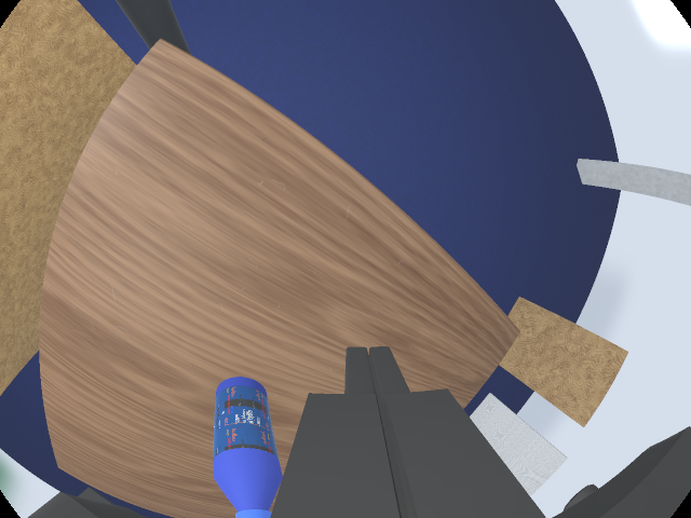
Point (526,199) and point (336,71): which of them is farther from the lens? Point (526,199)
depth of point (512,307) 1.894 m
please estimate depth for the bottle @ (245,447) 0.165 m
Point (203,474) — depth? 0.275 m
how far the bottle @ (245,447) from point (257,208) 0.208 m
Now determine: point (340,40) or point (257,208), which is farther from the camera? Point (340,40)
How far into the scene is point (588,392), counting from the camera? 1.013 m
